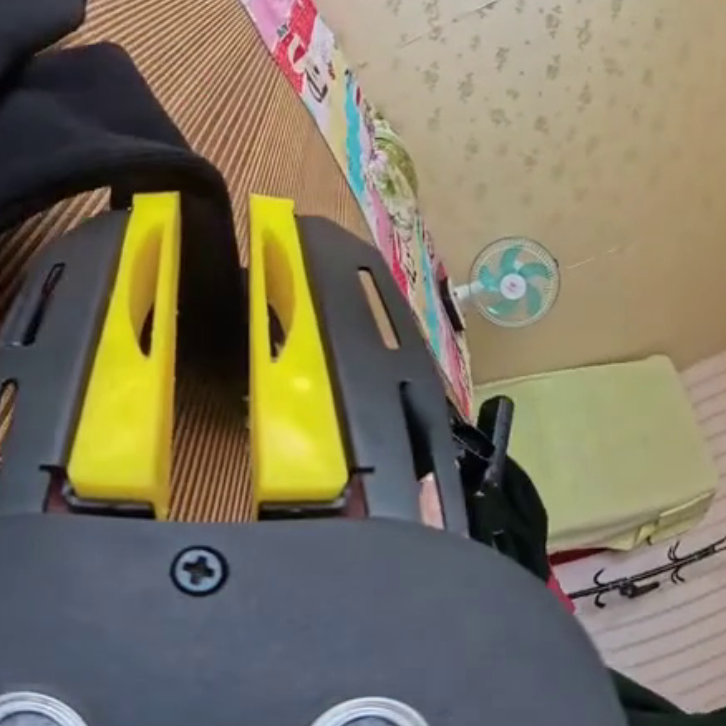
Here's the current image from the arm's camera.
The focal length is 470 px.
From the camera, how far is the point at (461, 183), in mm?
2112
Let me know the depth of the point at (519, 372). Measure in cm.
319.3
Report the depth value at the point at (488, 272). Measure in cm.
221.1
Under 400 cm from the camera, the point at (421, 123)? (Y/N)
Y.
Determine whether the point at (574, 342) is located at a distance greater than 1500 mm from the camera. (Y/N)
Y.
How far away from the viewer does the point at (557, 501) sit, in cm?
274.7
